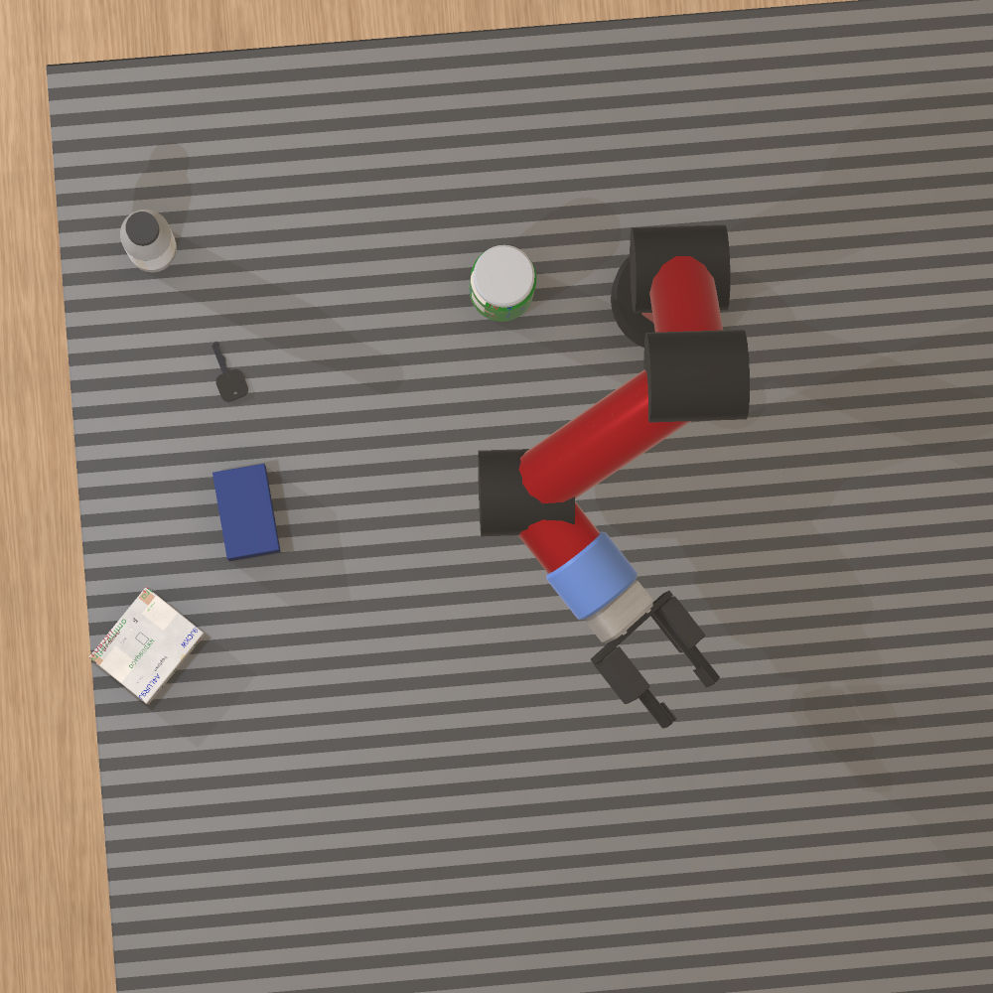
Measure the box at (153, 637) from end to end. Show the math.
Real span ≈ 8.3 cm
Edge pixels: (118, 680), (175, 611)
Span in pixels = √((175 − 118)² + (680 − 611)²) = 89 px
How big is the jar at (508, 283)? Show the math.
Real span ≈ 6.1 cm
Edge pixels: (470, 283), (535, 283)
Span in pixels = 535 − 470 = 65 px
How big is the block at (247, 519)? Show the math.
Real span ≈ 8.5 cm
Edge pixels: (238, 467), (254, 556)
Span in pixels = √((254 − 238)² + (556 − 467)²) = 90 px
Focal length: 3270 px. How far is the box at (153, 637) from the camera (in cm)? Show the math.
Depth = focal length × real span ÷ span in pixels = 3270 × 8.3 ÷ 89 = 305.0 cm
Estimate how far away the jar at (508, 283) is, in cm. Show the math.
Depth = focal length × real span ÷ span in pixels = 3270 × 6.1 ÷ 65 = 306.9 cm
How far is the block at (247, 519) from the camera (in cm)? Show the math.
Depth = focal length × real span ÷ span in pixels = 3270 × 8.5 ÷ 90 = 308.8 cm
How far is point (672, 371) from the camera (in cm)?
276.4
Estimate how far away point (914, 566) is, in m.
3.11
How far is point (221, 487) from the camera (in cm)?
306.5
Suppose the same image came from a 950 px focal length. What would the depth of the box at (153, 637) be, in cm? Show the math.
Depth = focal length × real span ÷ span in pixels = 950 × 8.3 ÷ 89 = 88.6 cm
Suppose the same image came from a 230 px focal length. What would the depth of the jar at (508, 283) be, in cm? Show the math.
Depth = focal length × real span ÷ span in pixels = 230 × 6.1 ÷ 65 = 21.6 cm
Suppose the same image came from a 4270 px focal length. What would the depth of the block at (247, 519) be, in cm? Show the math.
Depth = focal length × real span ÷ span in pixels = 4270 × 8.5 ÷ 90 = 403.3 cm
